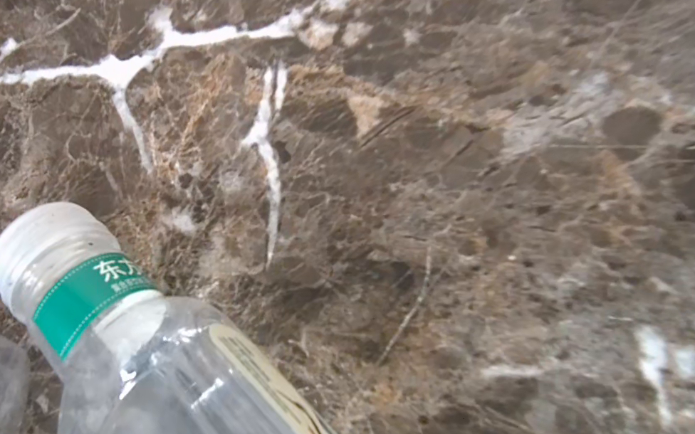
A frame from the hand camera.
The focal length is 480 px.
**Question:** Which of pixel [653, 94] and pixel [111, 419] is at the front, depth-wise? Tell me briefly.
**Answer:** Pixel [111, 419] is closer.

**Question:** From the camera, how far is pixel [350, 195]? Tell me briefly.
**Answer:** Close to 17.5 centimeters.

**Question:** How far is pixel [406, 130] from me, looking through this camera? Tell me briefly.
**Answer:** 17.8 centimeters.

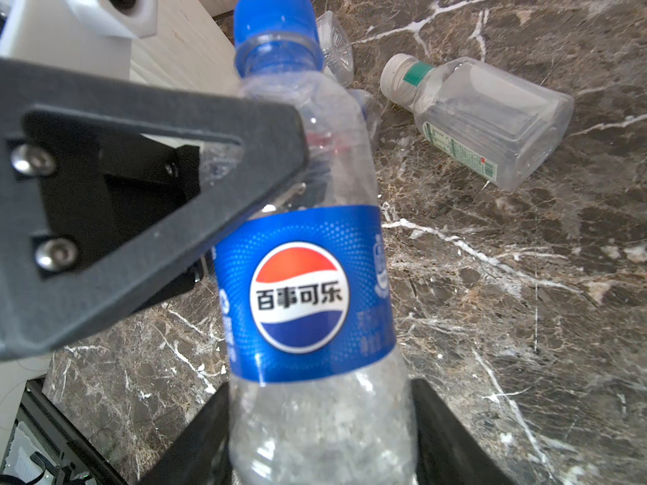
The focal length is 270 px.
**Question:** Which of pixel [463, 34] and pixel [267, 140] is at the front, depth-wise? Tell me briefly.
**Answer:** Pixel [267, 140] is closer.

**Question:** From the camera, how far is pixel [553, 114]? Tell me briefly.
**Answer:** Close to 17.9 centimeters.

**Question:** How far is pixel [268, 283] from me, looking through this camera? Tell me briefly.
**Answer:** 7.0 centimeters.

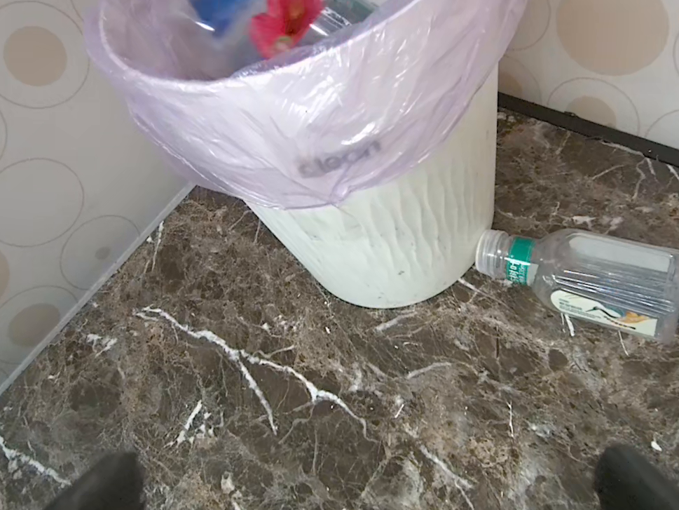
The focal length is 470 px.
**Question:** Which of pixel [396, 282] and pixel [6, 430] is at the front, depth-wise? Tell me briefly.
**Answer:** Pixel [396, 282] is closer.

**Question:** From the camera, how far is pixel [366, 249]? Tell me briefly.
**Answer:** Close to 35.9 centimeters.

**Question:** How far is pixel [618, 346] from me, looking through this camera? Tell me briefly.
**Answer:** 38.8 centimeters.

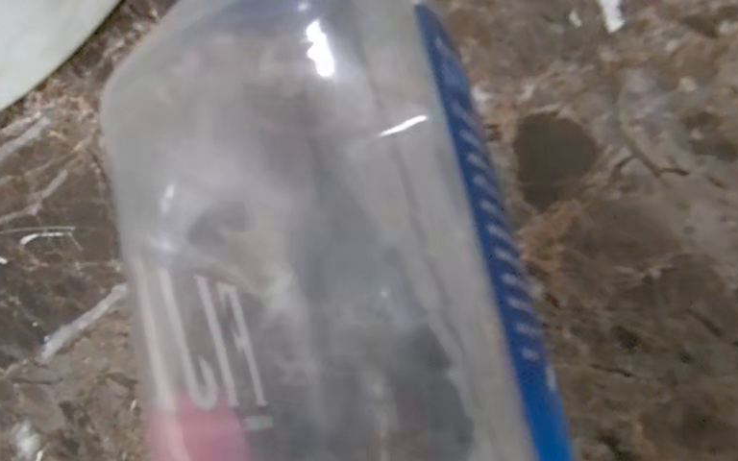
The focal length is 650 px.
**Question:** Which of pixel [497, 128] and pixel [723, 427] is at the front, depth-wise? Tell me briefly.
**Answer:** Pixel [723, 427] is closer.

**Question:** From the camera, how far is pixel [82, 423]? Tell me briefly.
**Answer:** Close to 15.3 centimeters.

**Question:** How far is pixel [648, 181] from me, looking through this camera? Tell me briefly.
**Answer:** 12.0 centimeters.

